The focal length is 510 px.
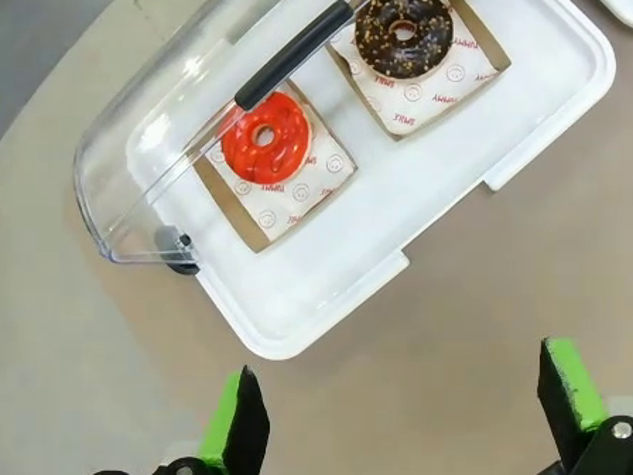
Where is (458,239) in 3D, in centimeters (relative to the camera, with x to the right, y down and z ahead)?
(13.2, 0.3, 46.4)

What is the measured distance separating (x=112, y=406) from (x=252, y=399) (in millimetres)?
1686

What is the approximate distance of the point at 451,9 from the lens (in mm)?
438

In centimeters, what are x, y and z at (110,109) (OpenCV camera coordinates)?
(-16.9, -10.2, 38.6)

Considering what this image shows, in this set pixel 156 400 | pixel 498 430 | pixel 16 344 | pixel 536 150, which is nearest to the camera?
pixel 536 150

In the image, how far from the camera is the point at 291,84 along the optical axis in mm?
484

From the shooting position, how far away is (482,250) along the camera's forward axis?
1.501 feet

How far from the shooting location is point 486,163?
44.7 centimetres

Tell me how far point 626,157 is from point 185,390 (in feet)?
1.723

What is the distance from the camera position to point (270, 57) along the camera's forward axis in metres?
0.312

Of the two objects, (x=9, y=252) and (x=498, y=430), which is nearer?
(x=498, y=430)

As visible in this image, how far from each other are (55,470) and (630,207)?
2078 millimetres

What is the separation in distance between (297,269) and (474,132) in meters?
0.213

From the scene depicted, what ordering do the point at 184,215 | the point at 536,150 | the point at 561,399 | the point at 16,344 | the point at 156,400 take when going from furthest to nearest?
the point at 16,344
the point at 156,400
the point at 184,215
the point at 536,150
the point at 561,399

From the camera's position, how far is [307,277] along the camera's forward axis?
0.494 meters

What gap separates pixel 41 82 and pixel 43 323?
910 mm

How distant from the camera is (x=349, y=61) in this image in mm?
464

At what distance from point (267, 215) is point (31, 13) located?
6.354 ft

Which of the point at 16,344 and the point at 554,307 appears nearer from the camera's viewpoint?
the point at 554,307

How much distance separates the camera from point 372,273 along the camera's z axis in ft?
1.525

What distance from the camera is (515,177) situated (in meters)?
0.447

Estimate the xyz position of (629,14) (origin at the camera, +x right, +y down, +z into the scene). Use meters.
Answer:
(0.292, -0.208, 0.385)

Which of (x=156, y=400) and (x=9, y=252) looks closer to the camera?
(x=156, y=400)
